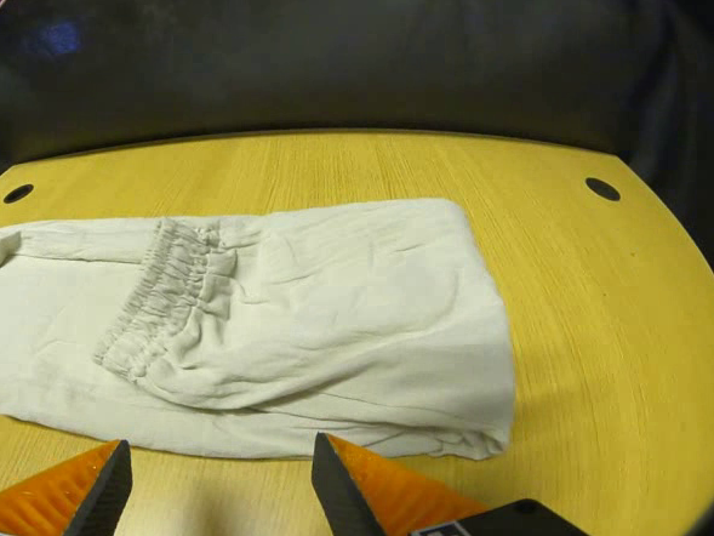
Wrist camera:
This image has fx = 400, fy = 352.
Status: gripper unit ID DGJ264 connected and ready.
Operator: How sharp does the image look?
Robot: Slightly soft, but clear enough
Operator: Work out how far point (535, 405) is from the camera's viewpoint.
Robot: 9.0 inches
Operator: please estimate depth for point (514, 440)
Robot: 8.2 inches
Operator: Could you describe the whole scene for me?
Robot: A pale, off-white piece of clothing is folded on a wooden table with a light yellow-brown grain, and part of it runs out of view on the left. Two dark round discs are set in the tabletop near its far corners, and the background behind it is very dark. Two gripper fingers with orange and black parts reach in from the bottom.
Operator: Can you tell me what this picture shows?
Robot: A folded pale garment with a gathered elastic band lies on a yellowish wood-grain table, with orange and black gripper fingers at the bottom edge.
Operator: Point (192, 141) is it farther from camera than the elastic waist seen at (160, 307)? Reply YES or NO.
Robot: YES
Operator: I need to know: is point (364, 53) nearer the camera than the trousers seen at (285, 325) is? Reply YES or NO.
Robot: NO
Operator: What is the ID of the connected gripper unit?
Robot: DGJ264
